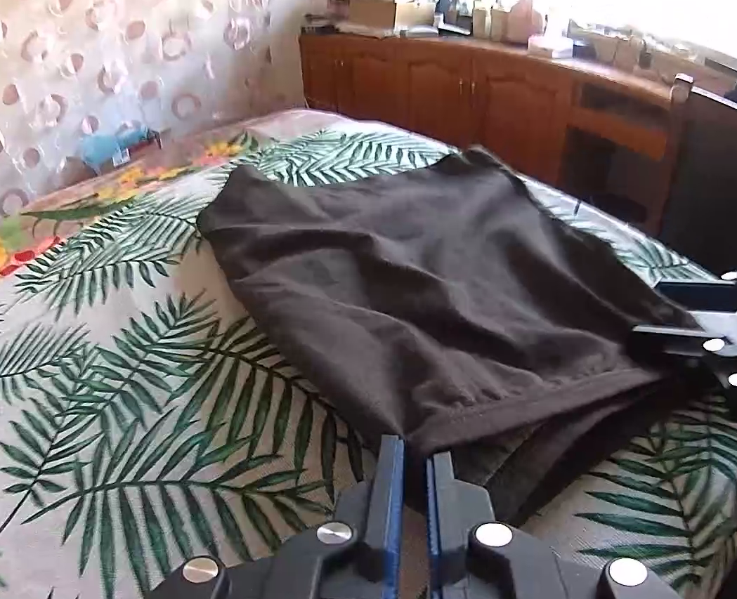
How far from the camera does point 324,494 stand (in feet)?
0.496

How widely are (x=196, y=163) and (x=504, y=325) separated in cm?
118.6

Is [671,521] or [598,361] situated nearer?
[671,521]

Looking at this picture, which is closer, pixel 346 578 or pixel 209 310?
pixel 346 578

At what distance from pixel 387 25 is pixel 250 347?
1.754 m

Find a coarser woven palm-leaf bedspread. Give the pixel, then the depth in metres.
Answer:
[96, 435], 0.175 metres

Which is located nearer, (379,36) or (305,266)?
(305,266)

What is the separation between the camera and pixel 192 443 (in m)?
0.170

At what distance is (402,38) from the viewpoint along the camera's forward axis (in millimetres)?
1472

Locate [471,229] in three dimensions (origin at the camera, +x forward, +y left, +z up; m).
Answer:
(0.266, -0.064, 0.044)

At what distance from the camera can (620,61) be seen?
115.5cm

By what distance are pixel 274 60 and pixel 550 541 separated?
2251 millimetres

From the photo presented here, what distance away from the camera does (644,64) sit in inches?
42.74

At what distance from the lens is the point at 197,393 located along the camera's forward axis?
0.192m

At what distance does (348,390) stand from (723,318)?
205 millimetres

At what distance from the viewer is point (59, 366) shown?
21.2cm

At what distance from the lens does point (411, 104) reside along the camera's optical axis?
1595mm

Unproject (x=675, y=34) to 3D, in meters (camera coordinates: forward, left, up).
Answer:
(1.029, -1.016, 0.978)
